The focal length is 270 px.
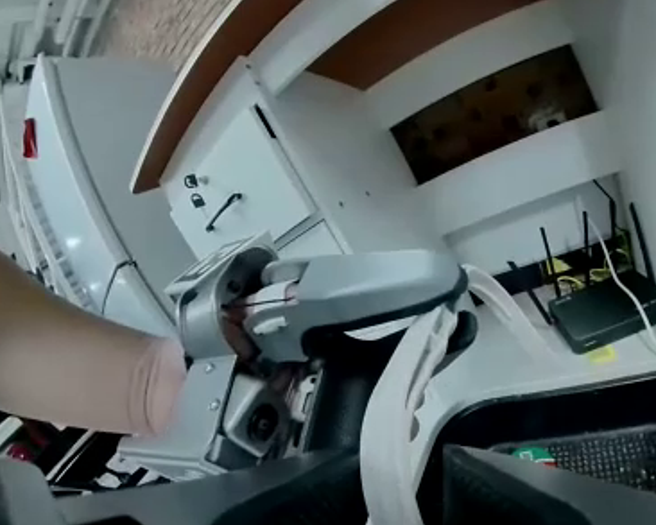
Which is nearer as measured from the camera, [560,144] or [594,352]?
[594,352]

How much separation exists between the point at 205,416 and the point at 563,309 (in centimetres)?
69.4

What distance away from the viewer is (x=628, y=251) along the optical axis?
45.4 cm

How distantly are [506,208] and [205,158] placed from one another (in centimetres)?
65.8

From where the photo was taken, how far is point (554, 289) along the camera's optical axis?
1.924 feet

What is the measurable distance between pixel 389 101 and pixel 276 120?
0.434 metres

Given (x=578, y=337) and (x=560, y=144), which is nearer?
(x=578, y=337)

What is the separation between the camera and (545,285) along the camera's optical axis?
0.657 m

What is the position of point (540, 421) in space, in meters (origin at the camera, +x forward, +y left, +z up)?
(0.178, -0.201, -0.153)

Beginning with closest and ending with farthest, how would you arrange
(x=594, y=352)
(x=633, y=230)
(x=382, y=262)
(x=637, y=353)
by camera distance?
(x=382, y=262), (x=637, y=353), (x=594, y=352), (x=633, y=230)

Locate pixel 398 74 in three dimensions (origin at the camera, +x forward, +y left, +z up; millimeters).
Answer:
(631, -152, 489)

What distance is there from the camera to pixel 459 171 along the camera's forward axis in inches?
24.80

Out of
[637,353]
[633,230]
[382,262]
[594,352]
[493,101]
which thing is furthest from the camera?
[493,101]

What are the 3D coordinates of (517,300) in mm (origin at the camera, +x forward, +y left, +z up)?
(692, -576, -100)

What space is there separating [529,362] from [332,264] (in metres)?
0.574

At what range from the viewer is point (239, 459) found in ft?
0.329

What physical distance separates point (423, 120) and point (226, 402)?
875mm

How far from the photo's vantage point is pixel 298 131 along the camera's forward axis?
15.72 inches

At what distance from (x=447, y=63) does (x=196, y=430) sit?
2.590 feet

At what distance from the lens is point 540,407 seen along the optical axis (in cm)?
17.6

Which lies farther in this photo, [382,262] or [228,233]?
[228,233]

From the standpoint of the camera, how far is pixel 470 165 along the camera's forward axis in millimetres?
609

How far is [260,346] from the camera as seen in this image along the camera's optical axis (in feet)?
0.459
